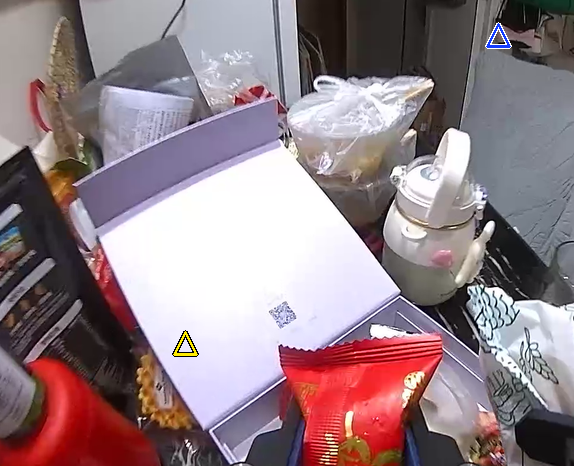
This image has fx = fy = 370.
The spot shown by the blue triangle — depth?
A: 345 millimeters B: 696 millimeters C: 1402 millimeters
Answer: C
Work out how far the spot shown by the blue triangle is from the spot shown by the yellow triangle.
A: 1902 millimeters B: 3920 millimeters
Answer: A
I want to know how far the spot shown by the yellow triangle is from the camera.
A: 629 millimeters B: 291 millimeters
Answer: B
